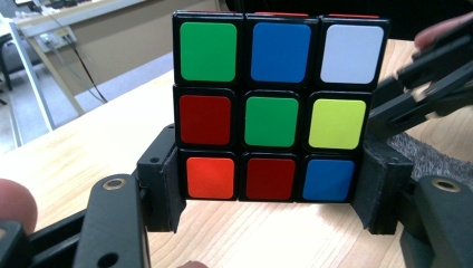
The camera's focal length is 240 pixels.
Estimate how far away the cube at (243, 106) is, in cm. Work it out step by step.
Actual size ≈ 6.3 cm
Edge pixels: (174, 105), (369, 109)
Size in the image = sqrt((369 - 174)^2 + (109 - 105)^2) = 195 px
Depth = focal length * actual size / size in the image = 240 * 6.3 / 195 = 7.8 cm
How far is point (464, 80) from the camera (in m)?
0.141
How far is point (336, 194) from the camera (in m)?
0.087
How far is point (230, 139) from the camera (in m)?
0.081
